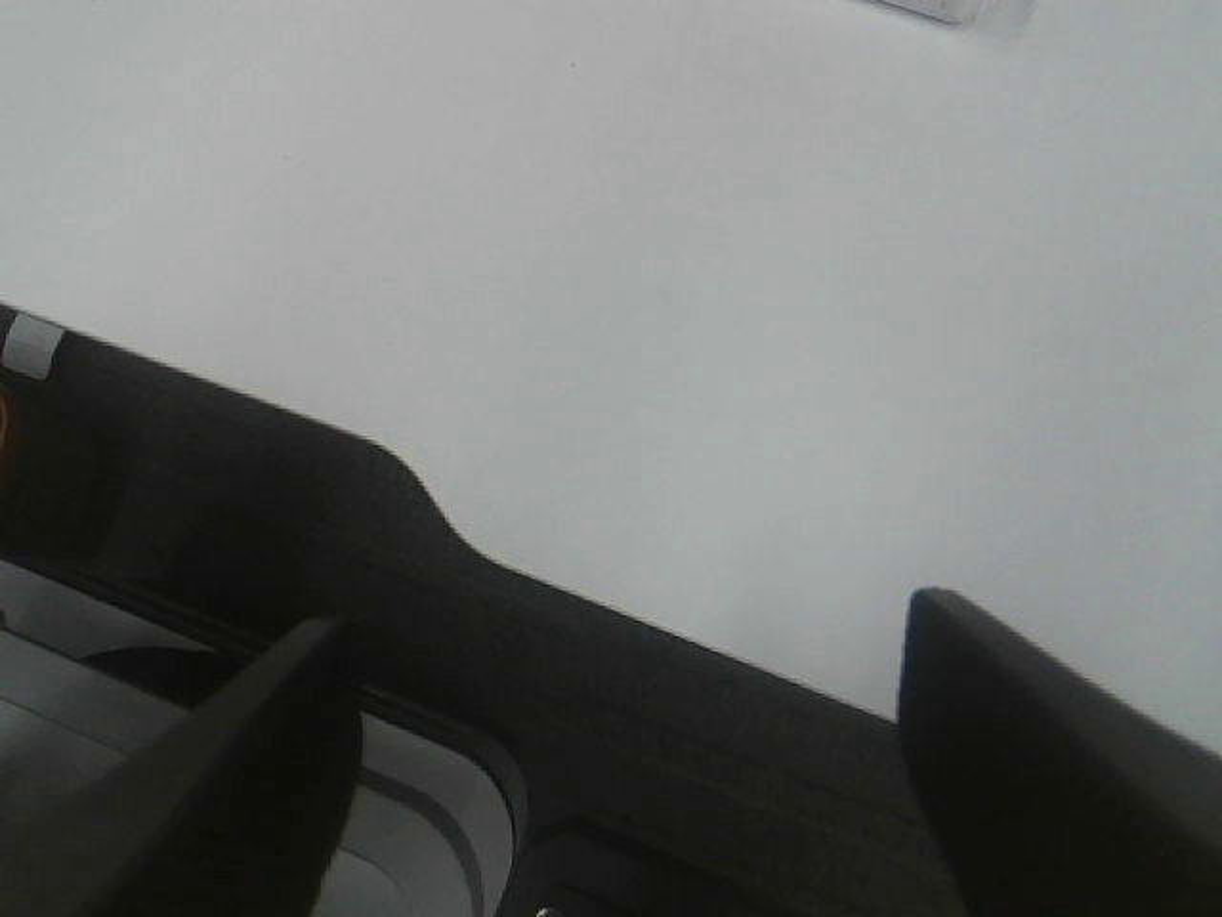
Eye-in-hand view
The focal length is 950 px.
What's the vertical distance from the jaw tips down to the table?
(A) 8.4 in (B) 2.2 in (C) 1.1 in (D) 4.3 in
A
